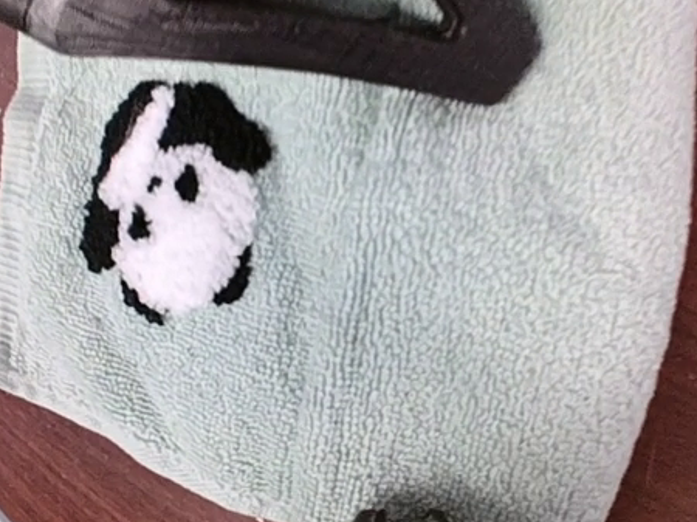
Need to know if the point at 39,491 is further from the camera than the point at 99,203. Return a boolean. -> True
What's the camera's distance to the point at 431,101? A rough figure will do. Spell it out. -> Ten centimetres.
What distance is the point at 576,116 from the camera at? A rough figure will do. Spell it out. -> Nine centimetres.
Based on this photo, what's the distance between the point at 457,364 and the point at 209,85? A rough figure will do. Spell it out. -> Eight centimetres.
